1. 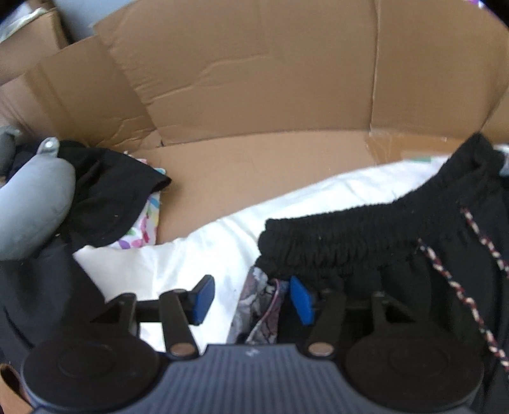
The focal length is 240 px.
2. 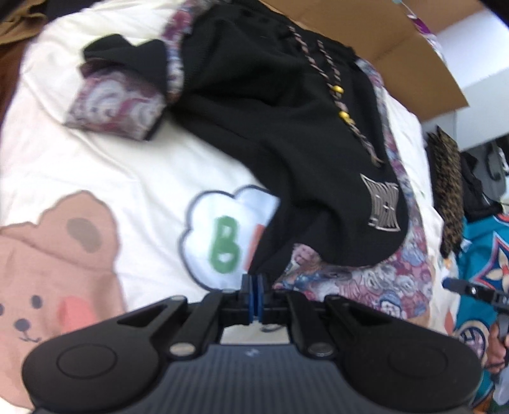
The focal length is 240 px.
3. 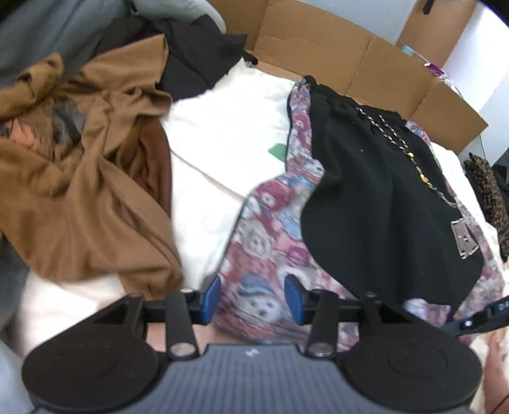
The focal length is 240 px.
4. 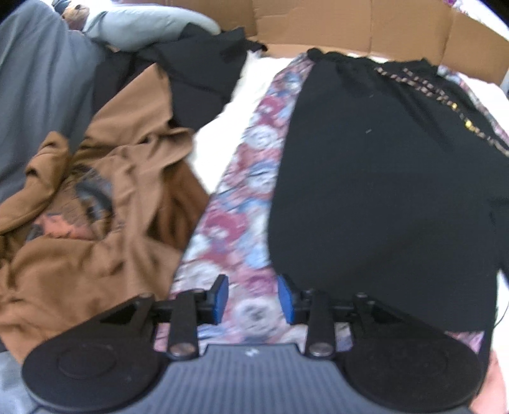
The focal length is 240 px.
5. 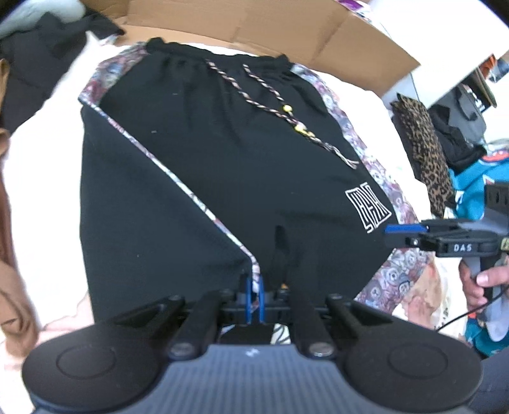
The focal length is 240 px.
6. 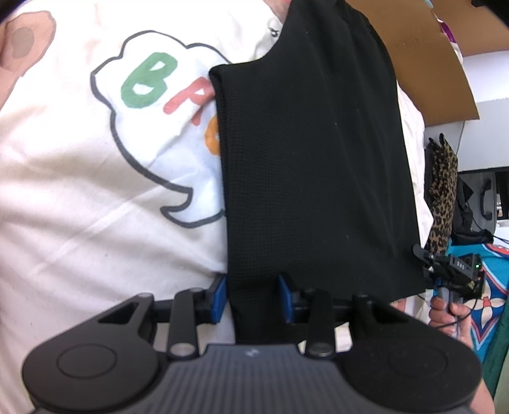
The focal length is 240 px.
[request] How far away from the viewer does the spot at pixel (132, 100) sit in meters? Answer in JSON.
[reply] {"estimate_m": 0.121}
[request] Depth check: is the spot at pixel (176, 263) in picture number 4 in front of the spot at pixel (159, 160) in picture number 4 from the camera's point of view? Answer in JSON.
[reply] {"estimate": true}
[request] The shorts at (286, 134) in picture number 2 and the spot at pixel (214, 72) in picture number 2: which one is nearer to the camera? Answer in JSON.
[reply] {"estimate": "spot at pixel (214, 72) in picture number 2"}
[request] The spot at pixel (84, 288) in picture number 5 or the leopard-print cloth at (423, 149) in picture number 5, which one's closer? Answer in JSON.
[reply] {"estimate": "spot at pixel (84, 288) in picture number 5"}
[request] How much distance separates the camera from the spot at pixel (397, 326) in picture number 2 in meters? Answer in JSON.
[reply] {"estimate_m": 0.063}
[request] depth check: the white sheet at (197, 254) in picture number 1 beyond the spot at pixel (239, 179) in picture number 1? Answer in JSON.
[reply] {"estimate": false}
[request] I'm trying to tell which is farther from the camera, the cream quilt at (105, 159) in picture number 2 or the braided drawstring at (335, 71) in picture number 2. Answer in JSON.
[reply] {"estimate": "braided drawstring"}
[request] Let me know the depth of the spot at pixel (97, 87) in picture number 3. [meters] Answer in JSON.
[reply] {"estimate_m": 0.264}
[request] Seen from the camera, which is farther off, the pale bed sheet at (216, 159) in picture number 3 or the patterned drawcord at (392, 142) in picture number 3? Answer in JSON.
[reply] {"estimate": "patterned drawcord"}
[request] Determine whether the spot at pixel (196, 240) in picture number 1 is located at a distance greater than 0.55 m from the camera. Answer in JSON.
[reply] {"estimate": false}
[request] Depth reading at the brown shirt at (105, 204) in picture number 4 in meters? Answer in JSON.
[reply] {"estimate_m": 0.275}
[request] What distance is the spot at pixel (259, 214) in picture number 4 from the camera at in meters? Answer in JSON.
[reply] {"estimate_m": 0.245}
